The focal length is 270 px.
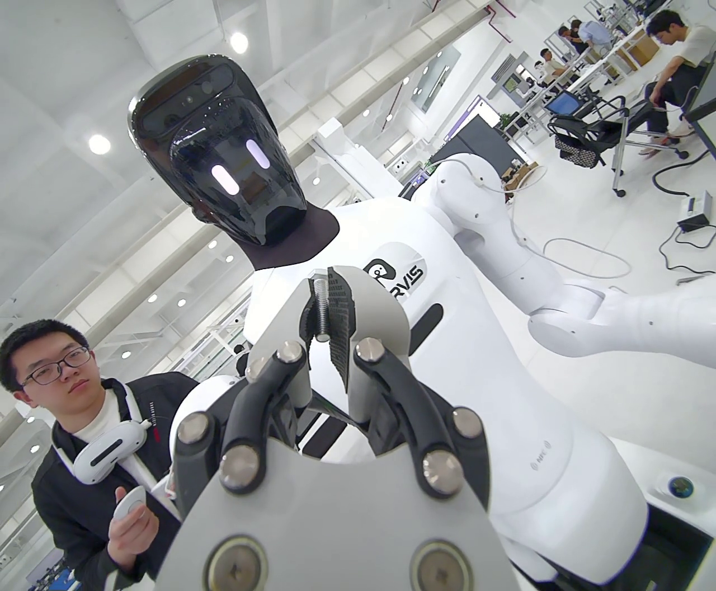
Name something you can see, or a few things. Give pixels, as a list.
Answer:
- threaded bolt (320, 314)

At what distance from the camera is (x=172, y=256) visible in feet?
13.101

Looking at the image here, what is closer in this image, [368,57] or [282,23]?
[282,23]

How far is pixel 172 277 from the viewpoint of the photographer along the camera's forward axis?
4399 millimetres

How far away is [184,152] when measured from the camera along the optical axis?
285 mm

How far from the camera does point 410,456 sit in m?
0.061

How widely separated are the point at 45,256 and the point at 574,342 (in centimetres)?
513.7

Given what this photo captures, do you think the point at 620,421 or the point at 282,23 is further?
the point at 282,23

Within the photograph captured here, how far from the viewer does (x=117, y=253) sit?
13.096 ft

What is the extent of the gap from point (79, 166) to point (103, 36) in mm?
1395

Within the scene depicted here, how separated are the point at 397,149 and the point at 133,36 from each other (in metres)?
4.843

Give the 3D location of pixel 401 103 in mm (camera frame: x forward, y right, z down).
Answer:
(5894, 1281, -4081)

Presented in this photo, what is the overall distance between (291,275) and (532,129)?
5278 mm

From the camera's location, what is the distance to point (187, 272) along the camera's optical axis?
4591mm

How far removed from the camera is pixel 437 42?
473.7 cm

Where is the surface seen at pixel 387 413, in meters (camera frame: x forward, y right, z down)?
(0.077, 0.012, 0.037)

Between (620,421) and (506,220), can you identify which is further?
(620,421)

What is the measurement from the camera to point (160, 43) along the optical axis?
107.18 inches
